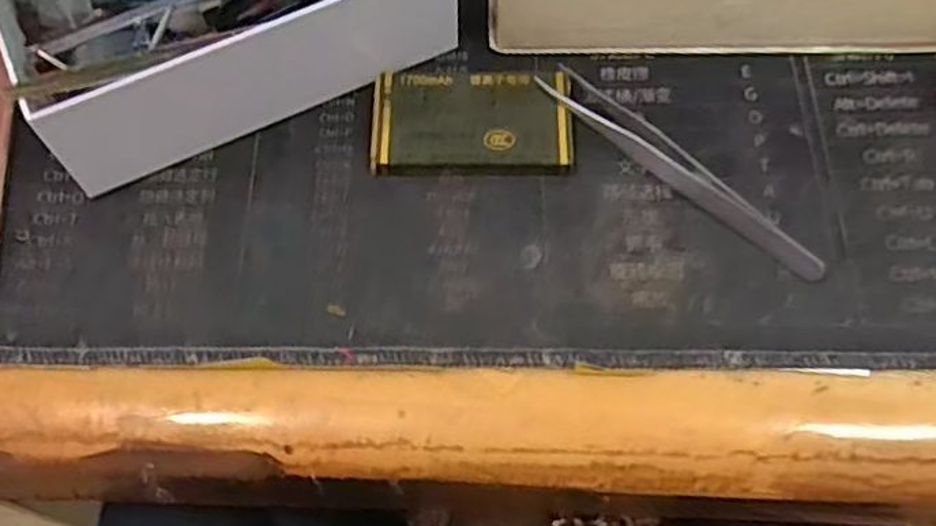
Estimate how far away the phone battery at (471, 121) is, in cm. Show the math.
Opposite edges: (370, 122), (571, 121)
Actual span parallel to the image plane ≈ 8.1 cm
Apparent span = √((571 − 370)² + (122 − 121)²) = 201 px
Focal length ≈ 800 px
Depth = focal length × actual span / apparent span = 800 × 8.1 / 201 = 32.2 cm
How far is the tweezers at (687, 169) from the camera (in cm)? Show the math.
Opposite edges: (538, 74), (821, 279)
Actual span parallel to the image plane ≈ 13.5 cm
Apparent span = √((821 − 538)² + (279 − 74)²) = 349 px
Depth = focal length × actual span / apparent span = 800 × 13.5 / 349 = 30.9 cm
